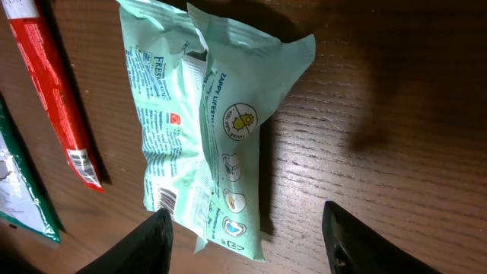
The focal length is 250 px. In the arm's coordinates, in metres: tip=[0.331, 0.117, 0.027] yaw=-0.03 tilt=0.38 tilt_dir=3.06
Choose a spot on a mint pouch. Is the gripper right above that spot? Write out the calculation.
Mint pouch: pixel (215, 71)
Spot straight below the gripper: (254, 201)
Error right in the image: about -0.013 m
Error up in the image: about 0.057 m
Image right, in the arm's axes = (cos(yaw), sin(yaw)) = (cos(-0.03), sin(-0.03)) = (1.000, -0.030)
Image up, in the arm's axes = (-sin(yaw), cos(yaw)) = (0.030, 1.000)
Move = error right * image right + error up * image up = -0.013 * (1.000, -0.030) + 0.057 * (0.030, 1.000) = (-0.011, 0.057) m
Goal = tip + move = (0.331, 0.117) + (-0.011, 0.057) = (0.320, 0.174) m
Distance to move = sqrt((-0.011)^2 + 0.057^2) = 0.058 m
Lined up (within 0.02 m)? 0.058 >= 0.02, so no
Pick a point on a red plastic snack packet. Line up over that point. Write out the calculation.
Red plastic snack packet: pixel (38, 48)
Spot straight below the gripper: (254, 201)
Error right in the image: about -0.139 m
Error up in the image: about 0.060 m
Image right, in the arm's axes = (cos(yaw), sin(yaw)) = (cos(-0.03), sin(-0.03)) = (1.000, -0.030)
Image up, in the arm's axes = (-sin(yaw), cos(yaw)) = (0.030, 1.000)
Move = error right * image right + error up * image up = -0.139 * (1.000, -0.030) + 0.060 * (0.030, 1.000) = (-0.137, 0.064) m
Goal = tip + move = (0.331, 0.117) + (-0.137, 0.064) = (0.194, 0.181) m
Distance to move = sqrt((-0.137)^2 + 0.064^2) = 0.151 m
Already lined up (within 0.02 m)? 0.151 >= 0.02, so no
